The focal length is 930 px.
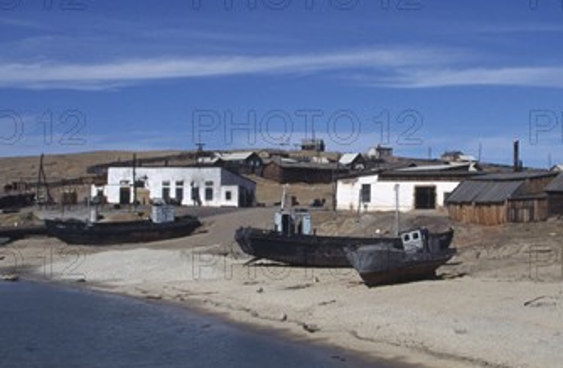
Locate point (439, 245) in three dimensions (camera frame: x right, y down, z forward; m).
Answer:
(6.10, 2.39, 35.57)

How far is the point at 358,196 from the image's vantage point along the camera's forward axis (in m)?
66.2

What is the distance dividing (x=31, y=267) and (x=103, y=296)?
55.6ft

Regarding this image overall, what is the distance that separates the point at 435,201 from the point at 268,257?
22272 millimetres

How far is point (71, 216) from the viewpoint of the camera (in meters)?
73.8

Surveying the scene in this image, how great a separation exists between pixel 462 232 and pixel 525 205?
4.40m

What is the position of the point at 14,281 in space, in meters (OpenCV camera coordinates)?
(-13.79, 5.02, 49.42)

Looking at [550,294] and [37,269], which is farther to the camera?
[37,269]

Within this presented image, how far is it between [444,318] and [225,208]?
5513cm

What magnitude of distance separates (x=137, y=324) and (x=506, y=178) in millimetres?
28150

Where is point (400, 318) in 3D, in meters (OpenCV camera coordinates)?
(3.43, 3.87, 26.61)

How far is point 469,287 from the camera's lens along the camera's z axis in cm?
2983

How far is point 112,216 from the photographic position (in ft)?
237

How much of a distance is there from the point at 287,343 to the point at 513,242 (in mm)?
18667

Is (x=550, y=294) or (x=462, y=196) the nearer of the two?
(x=550, y=294)

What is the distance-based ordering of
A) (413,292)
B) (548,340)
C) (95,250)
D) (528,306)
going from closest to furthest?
(548,340), (528,306), (413,292), (95,250)

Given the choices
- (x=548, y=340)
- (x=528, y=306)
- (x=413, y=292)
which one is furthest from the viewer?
(x=413, y=292)

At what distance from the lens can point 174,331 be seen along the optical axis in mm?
29550

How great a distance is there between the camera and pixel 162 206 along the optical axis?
62.3 meters

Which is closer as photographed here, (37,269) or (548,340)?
(548,340)

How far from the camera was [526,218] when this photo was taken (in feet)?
161

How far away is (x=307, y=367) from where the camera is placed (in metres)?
22.1

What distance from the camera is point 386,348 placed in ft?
76.9
